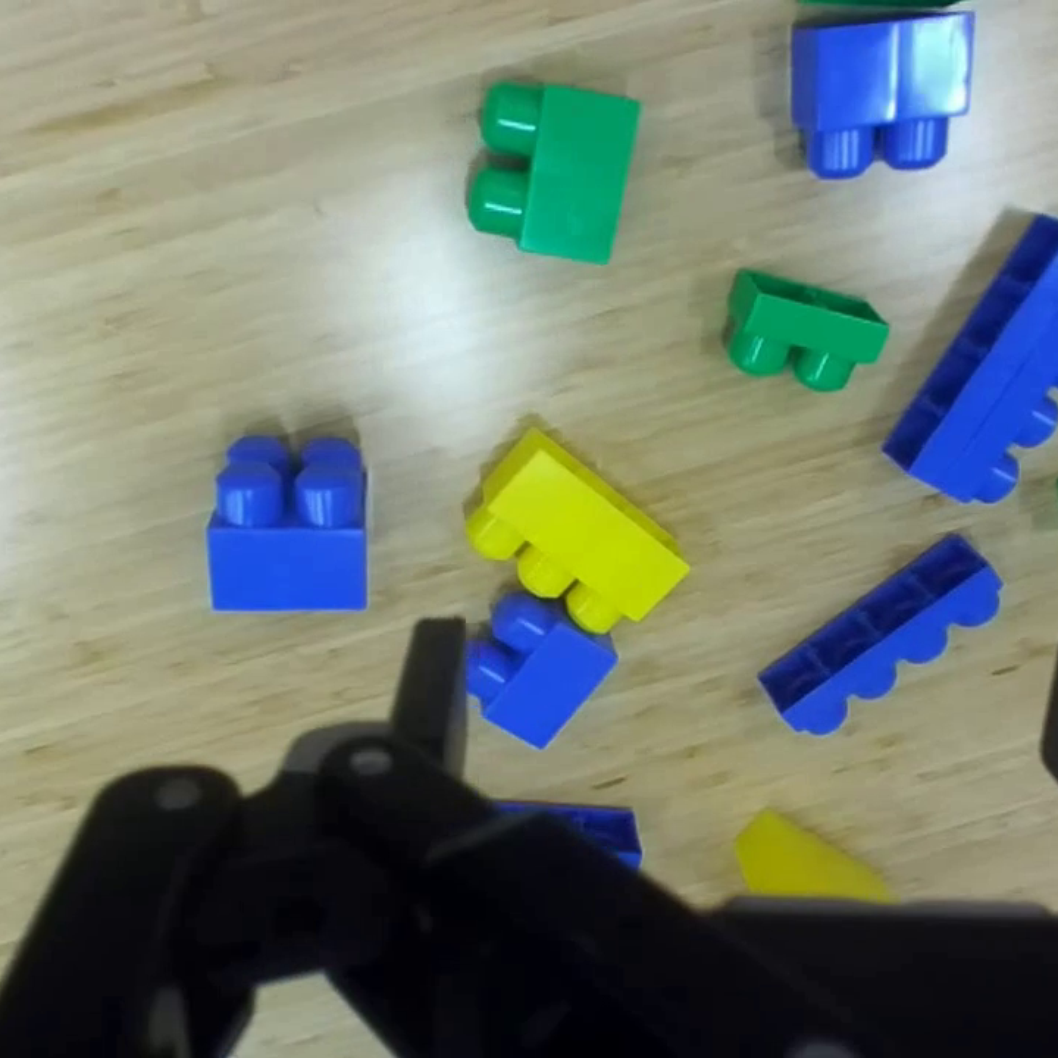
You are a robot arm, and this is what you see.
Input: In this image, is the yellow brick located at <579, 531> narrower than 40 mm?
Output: no
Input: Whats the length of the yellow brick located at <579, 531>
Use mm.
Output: 103 mm
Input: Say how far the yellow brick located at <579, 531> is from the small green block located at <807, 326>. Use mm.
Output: 134 mm
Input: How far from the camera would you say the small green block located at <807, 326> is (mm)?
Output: 460 mm
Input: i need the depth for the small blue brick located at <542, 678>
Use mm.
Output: 521 mm
